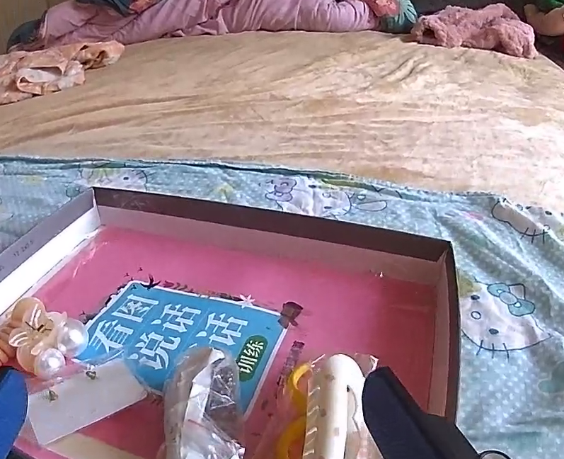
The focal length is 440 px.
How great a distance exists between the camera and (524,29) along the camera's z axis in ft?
3.727

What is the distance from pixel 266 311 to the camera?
0.909 feet

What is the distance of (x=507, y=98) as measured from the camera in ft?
2.458

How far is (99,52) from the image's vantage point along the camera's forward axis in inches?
41.23

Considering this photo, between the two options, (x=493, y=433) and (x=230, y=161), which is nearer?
(x=493, y=433)

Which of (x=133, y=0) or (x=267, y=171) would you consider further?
(x=133, y=0)

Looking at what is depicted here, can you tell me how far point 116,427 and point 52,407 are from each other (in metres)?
0.036

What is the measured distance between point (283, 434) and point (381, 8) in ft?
4.700

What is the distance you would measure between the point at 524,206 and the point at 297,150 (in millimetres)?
265

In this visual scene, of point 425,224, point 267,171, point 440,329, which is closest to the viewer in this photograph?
point 440,329

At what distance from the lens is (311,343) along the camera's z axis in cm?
25.5

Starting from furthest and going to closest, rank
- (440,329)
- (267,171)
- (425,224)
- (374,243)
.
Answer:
1. (267,171)
2. (425,224)
3. (374,243)
4. (440,329)

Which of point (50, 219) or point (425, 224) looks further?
point (425, 224)

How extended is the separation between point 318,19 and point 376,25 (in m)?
0.204

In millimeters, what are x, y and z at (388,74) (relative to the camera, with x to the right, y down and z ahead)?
(230, -319, 848)

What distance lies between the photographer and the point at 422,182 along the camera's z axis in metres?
0.447

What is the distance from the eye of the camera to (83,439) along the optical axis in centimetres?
18.9

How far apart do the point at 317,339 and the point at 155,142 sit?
1.249 feet

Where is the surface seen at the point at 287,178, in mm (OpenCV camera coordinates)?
(6, -50, 431)

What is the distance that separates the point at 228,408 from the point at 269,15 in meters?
1.376

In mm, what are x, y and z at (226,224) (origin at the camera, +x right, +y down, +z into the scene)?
(-43, -4, 335)

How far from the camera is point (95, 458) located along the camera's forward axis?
0.180 m

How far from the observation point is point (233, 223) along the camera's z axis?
1.096ft
